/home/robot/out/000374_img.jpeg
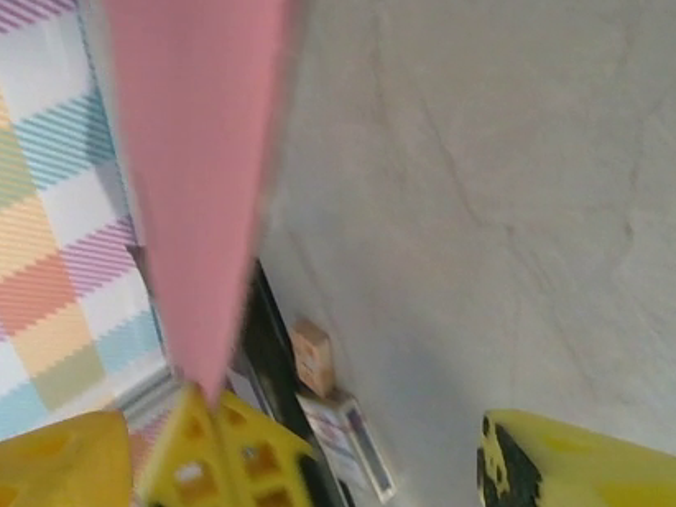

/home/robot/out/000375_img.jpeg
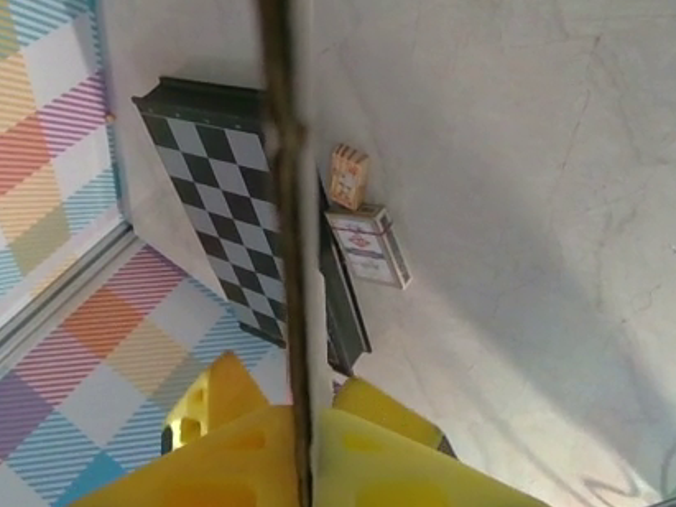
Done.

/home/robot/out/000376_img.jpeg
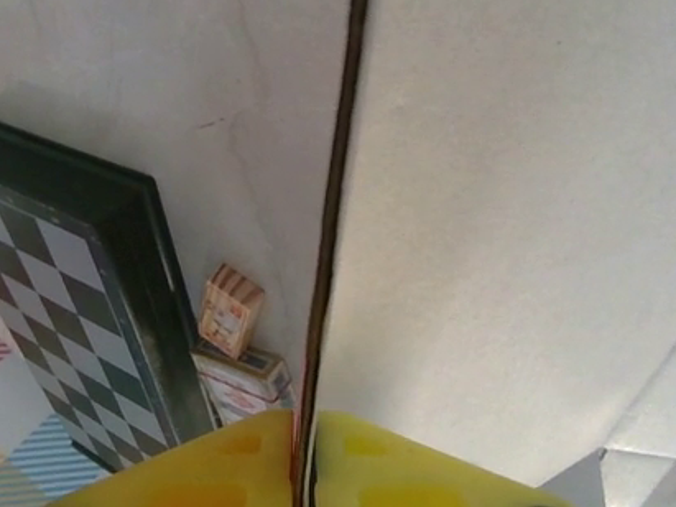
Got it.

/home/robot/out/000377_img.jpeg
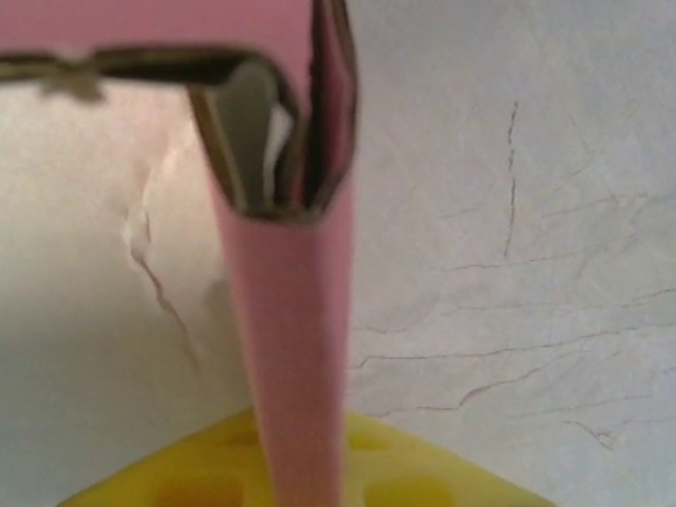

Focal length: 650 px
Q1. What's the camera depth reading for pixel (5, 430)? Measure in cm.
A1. About 16.1 cm.

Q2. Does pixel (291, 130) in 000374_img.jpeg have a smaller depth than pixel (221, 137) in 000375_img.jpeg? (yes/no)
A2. Yes.

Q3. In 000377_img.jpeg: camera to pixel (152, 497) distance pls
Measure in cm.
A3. About 6.9 cm.

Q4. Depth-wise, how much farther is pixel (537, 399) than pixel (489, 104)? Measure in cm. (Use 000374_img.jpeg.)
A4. About 7.7 cm.

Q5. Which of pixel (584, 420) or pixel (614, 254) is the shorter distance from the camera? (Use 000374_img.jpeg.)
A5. Pixel (614, 254).

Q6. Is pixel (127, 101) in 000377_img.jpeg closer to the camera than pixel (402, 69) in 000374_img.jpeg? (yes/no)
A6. Yes.

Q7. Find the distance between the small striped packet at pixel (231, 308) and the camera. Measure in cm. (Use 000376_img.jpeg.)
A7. About 34.5 cm.

